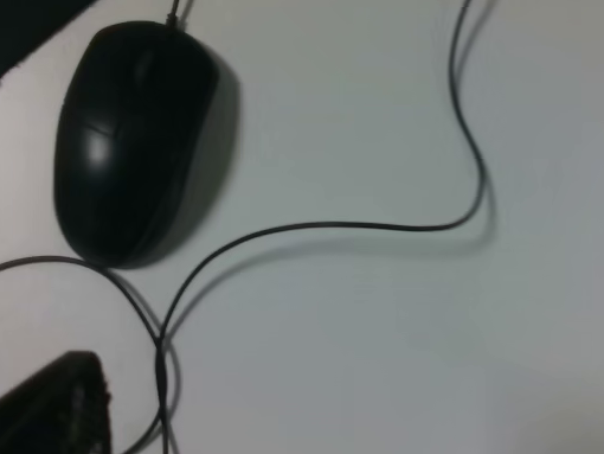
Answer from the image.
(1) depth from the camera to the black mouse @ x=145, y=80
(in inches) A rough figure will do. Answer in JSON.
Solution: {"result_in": 13}
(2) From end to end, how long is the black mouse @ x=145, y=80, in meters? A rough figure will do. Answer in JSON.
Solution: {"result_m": 0.11}
